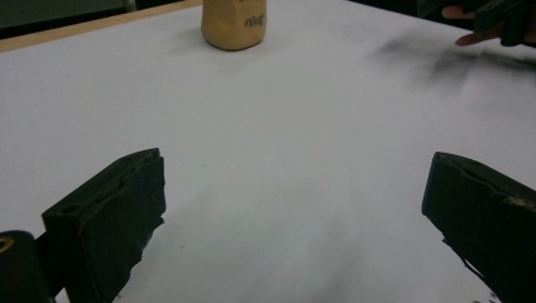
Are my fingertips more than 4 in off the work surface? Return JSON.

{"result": false}

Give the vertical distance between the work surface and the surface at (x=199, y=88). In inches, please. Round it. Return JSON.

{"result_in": 0}

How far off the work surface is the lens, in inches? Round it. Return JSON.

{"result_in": 6}

